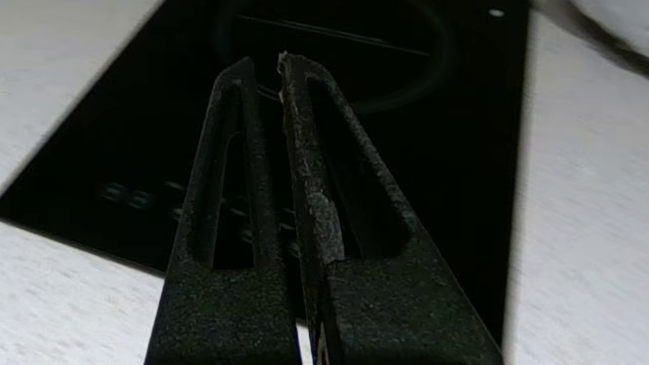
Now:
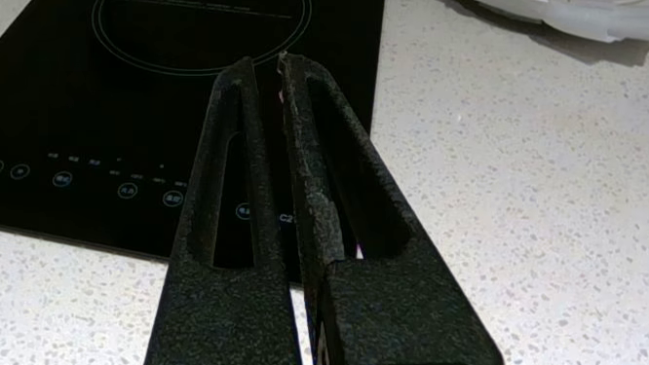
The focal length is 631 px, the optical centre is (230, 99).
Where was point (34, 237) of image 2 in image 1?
[151, 275]
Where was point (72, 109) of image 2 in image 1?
[193, 135]
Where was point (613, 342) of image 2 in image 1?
out of view
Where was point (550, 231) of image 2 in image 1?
out of view
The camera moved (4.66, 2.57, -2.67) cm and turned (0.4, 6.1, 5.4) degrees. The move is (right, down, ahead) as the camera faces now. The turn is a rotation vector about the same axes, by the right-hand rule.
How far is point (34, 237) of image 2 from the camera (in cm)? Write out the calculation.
Match in image 1: (151, 275)
Lens distortion: small
With the camera's turn undone = (151, 275) rotated by (-0.4, -6.1, -5.4) degrees = (99, 293)
Shift in x = 99 − 34 = 65 px
Pixels from centre = 99 − 230 = -131 px
Depth = (focal length × move right − pixels from centre × move ahead) ÷ shift = (631 × 4.66 − (-131) × (-2.67)) ÷ 65 = (2940.46 − 349.77) ÷ 65 = 2590.69 ÷ 65 = 39.9 cm
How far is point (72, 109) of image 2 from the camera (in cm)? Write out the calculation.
Match in image 1: (193, 135)
Lens distortion: small
With the camera's turn undone = (193, 135) rotated by (-0.4, -6.1, -5.4) degrees = (129, 146)
Shift in x = 129 − 72 = 57 px
Pixels from centre = 129 − 230 = -101 px
Depth = (focal length × move right − pixels from centre × move ahead) ÷ shift = (631 × 4.66 − (-101) × (-2.67)) ÷ 57 = (2940.46 − 269.67) ÷ 57 = 2670.79 ÷ 57 = 46.9 cm
